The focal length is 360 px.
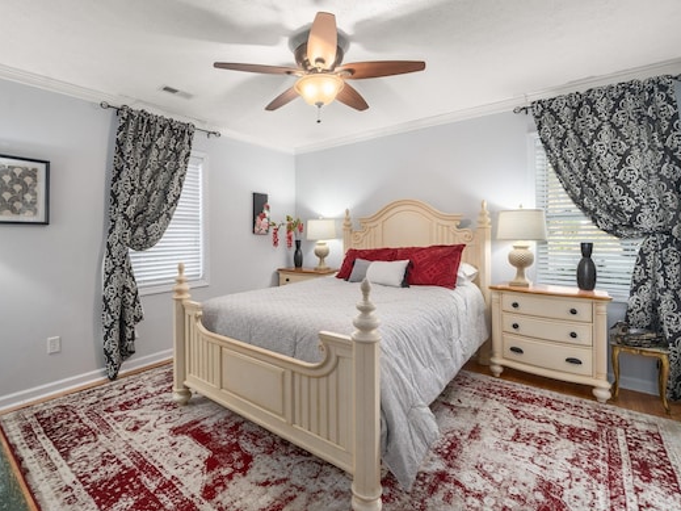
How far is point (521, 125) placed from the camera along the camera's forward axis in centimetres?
345

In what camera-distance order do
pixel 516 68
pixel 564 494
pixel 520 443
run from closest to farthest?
pixel 564 494
pixel 520 443
pixel 516 68

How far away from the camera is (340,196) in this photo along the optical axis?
4.61 metres

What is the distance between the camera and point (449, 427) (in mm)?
2377

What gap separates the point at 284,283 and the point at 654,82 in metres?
3.95

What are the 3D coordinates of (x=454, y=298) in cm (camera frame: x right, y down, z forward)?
(86, 33, 282)

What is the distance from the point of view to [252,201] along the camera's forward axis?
4.43m

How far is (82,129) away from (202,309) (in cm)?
194

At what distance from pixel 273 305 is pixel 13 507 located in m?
1.49

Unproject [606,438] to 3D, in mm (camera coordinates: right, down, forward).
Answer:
(1588, 1097, 2305)

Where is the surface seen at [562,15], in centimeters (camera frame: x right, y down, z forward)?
(127, -139, 217)

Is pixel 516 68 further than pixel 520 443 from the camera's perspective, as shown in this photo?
Yes

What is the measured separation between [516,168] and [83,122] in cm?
387

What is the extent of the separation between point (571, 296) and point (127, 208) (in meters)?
3.68

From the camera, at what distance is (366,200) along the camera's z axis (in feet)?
14.5

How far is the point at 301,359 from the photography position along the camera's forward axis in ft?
6.31

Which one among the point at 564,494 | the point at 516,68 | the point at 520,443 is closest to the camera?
the point at 564,494

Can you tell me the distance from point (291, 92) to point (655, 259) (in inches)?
114

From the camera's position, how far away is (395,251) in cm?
363

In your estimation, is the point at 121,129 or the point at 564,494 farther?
the point at 121,129

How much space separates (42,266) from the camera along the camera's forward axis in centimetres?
267

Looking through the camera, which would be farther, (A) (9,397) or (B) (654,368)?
(B) (654,368)

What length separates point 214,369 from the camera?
7.64ft
